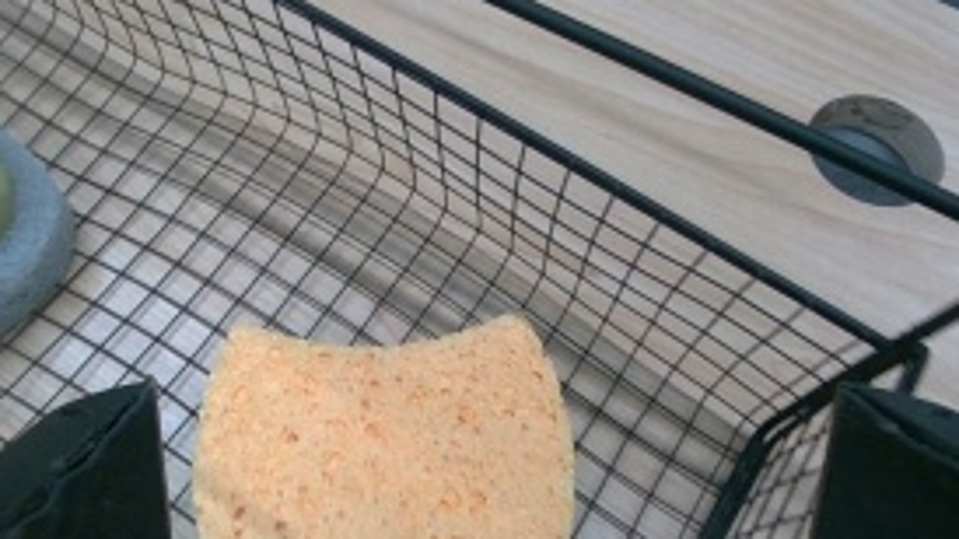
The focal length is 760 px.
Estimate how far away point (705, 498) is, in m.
0.23
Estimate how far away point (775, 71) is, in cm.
28.8
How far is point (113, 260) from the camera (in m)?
0.25
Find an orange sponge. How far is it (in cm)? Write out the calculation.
Position in the image: (386, 456)
Opposite edges: (193, 472), (570, 457)
Apparent size = sqrt((570 - 193)^2 + (472 - 457)^2) = 377 px
Physical size: about 9.9 cm
Distance = focal length * physical size / apparent size = 760 * 9.9 / 377 = 20.0 cm
